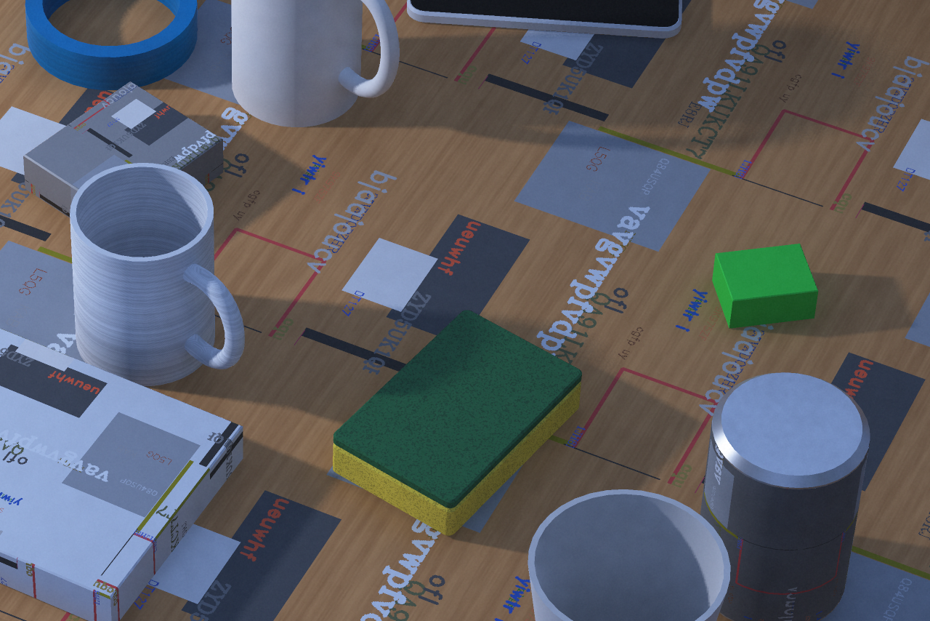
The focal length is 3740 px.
sensor-to-sponge seen at (456, 422) distance (metres): 1.9
the point at (636, 7) camera depth (metres): 2.1
depth of the block seen at (764, 286) (metres): 1.9
the box seen at (119, 142) z distance from camera (metres): 2.0
measured depth of the mug seen at (149, 276) (metres): 1.8
the mug seen at (149, 276) to the block seen at (764, 286) dist (metres): 0.3
the point at (0, 19) camera distance (metres): 2.1
